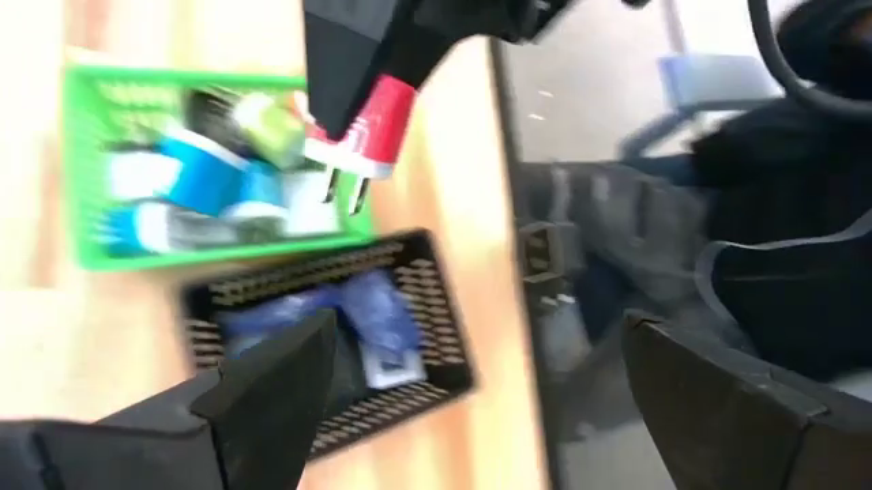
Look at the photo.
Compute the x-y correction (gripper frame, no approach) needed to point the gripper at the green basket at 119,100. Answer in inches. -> left by 7.8, then up by 2.0
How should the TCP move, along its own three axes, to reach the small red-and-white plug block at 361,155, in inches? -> left by 1.4, then up by 1.4, then forward by 1.9
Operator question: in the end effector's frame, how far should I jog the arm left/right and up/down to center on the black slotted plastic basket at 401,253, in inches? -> left by 1.5, then down by 2.0
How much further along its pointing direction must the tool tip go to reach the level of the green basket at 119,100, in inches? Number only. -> 6.7
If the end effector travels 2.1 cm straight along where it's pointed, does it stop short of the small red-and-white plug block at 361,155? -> yes
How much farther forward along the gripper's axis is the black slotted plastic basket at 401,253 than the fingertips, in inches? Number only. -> 7.4
